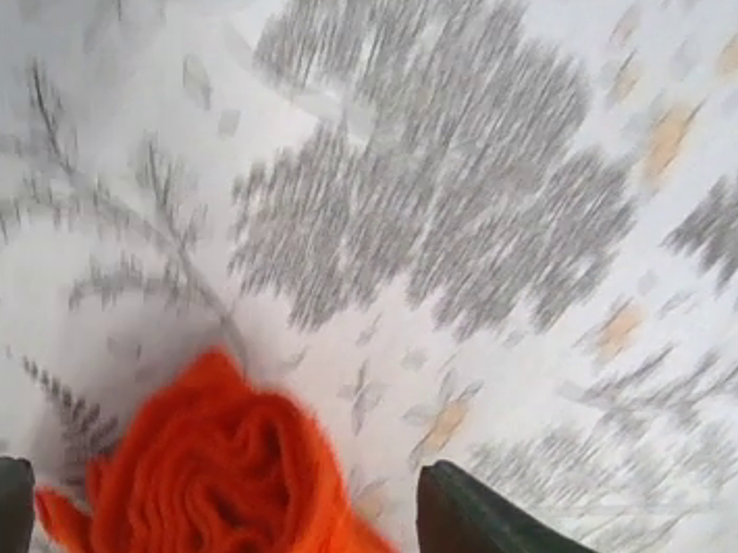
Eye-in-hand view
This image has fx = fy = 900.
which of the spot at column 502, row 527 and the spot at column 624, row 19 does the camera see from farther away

The spot at column 624, row 19 is further.

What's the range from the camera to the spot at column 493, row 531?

It's 110 mm away.

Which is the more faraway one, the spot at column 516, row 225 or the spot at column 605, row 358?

I'd go with the spot at column 605, row 358.

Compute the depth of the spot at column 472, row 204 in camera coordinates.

Roughly 226 mm.

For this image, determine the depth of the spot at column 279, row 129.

Looks like 189 mm.

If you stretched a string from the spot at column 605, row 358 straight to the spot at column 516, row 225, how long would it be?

That's roughly 69 mm.

